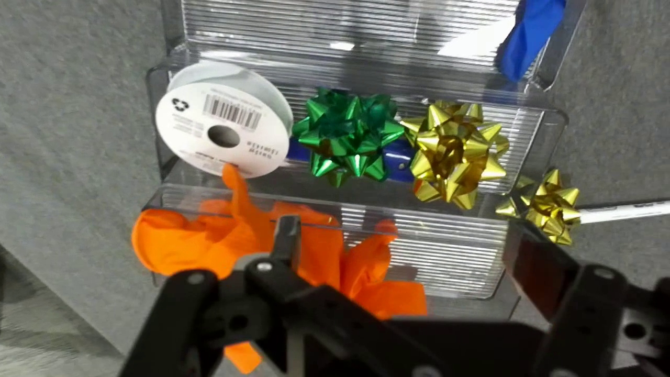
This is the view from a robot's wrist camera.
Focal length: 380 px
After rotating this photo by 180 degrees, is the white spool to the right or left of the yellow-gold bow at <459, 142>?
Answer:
right
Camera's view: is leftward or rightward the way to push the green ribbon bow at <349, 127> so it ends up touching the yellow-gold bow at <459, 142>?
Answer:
rightward
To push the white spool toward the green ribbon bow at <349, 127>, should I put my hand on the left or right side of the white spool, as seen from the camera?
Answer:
left
